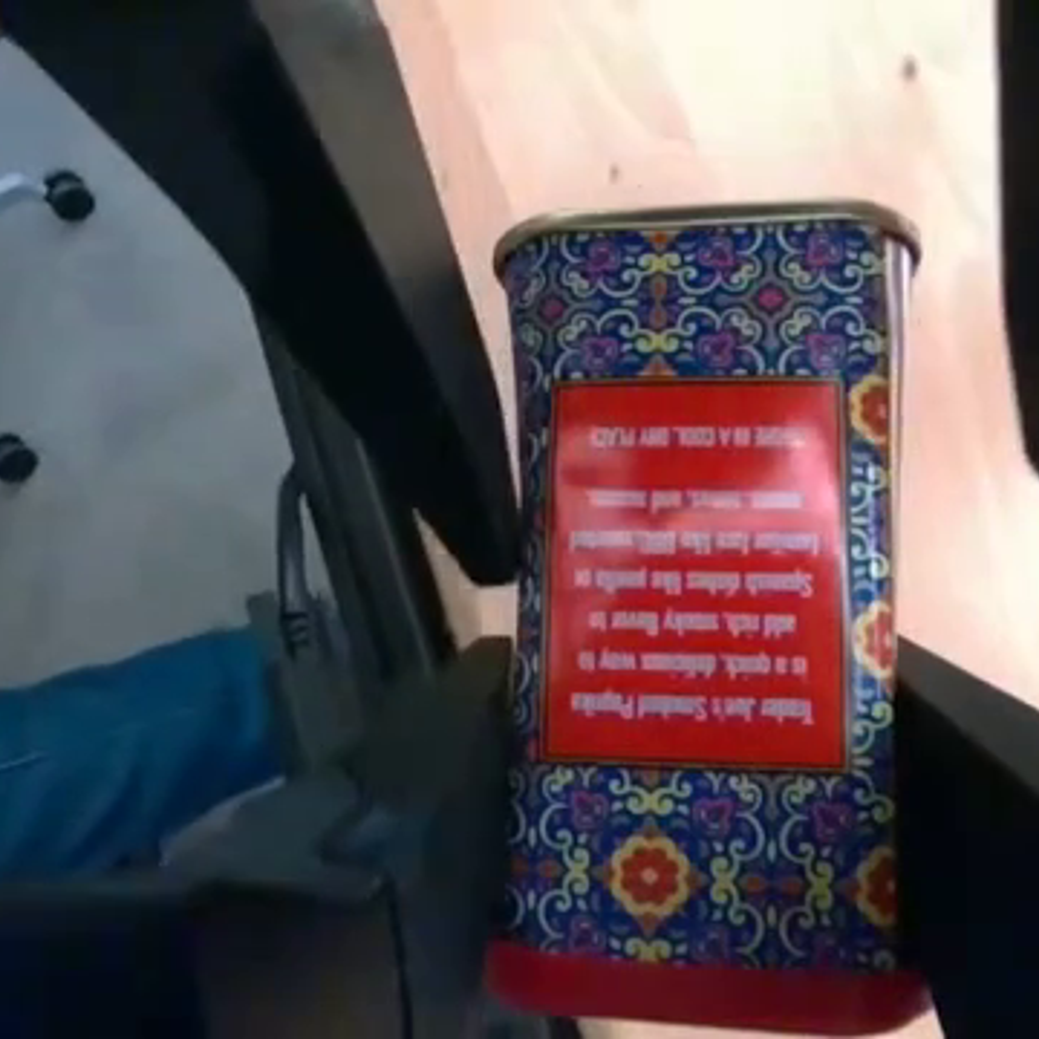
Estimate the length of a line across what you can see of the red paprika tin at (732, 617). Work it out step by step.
True span ~ 3.7 cm
Edges: (520, 617), (890, 617)
Span in pixels = 890 - 520 = 370 px
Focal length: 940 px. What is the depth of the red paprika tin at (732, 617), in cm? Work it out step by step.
Distance = focal length * true span / span in pixels = 940 * 3.7 / 370 = 9.4 cm
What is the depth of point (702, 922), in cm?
8.9
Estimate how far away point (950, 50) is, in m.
0.206
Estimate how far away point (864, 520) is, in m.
0.093
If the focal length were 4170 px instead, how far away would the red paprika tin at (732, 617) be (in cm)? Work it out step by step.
Distance = focal length * true span / span in pixels = 4170 * 3.7 / 370 = 41.7 cm
